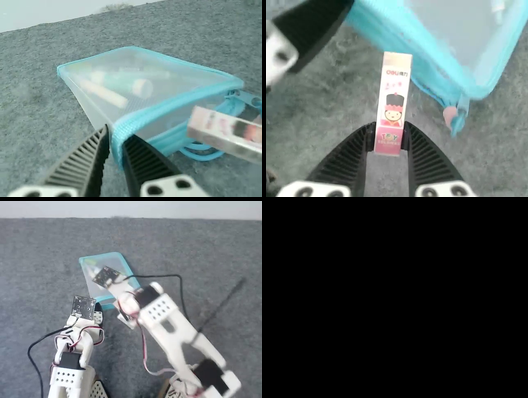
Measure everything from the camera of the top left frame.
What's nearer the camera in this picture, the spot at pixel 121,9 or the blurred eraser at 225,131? blurred eraser at 225,131
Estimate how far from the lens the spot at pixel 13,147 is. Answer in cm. 21.8
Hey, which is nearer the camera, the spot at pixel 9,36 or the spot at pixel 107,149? spot at pixel 107,149
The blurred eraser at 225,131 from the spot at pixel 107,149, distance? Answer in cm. 7.0
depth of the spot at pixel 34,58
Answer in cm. 32.6
